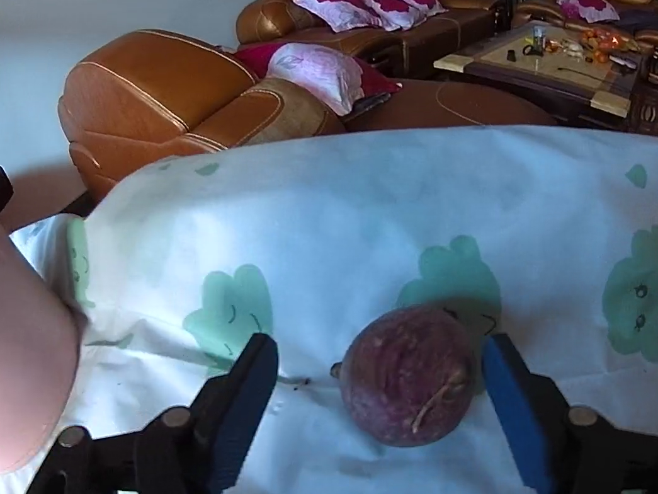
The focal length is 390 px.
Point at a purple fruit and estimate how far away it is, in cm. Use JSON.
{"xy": [405, 375], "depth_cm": 11.0}
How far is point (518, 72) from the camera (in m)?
1.309
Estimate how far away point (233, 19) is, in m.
2.026
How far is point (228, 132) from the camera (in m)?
0.784
